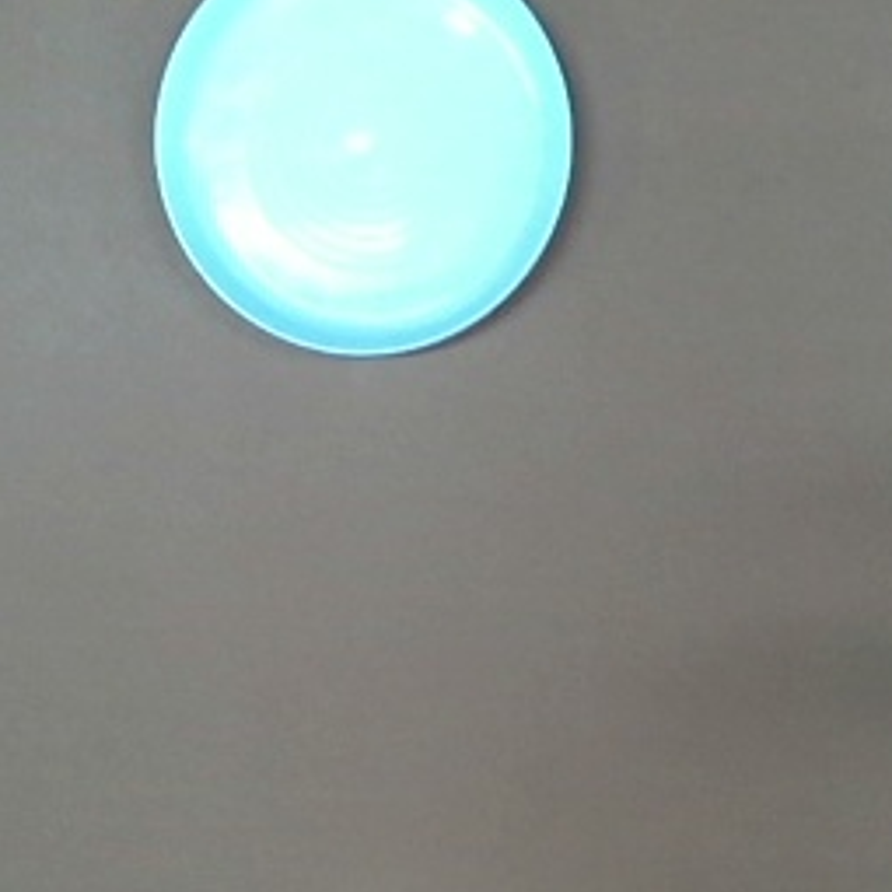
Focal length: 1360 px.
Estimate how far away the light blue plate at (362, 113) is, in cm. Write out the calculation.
True size ≈ 18.5 cm
Edge pixels: (155, 141), (571, 141)
Apparent size = 571 − 155 = 416 px
Depth = focal length × true size / apparent size = 1360 × 18.5 / 416 = 60.5 cm
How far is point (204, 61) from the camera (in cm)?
60.3
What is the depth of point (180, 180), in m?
0.606
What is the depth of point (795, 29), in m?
0.599
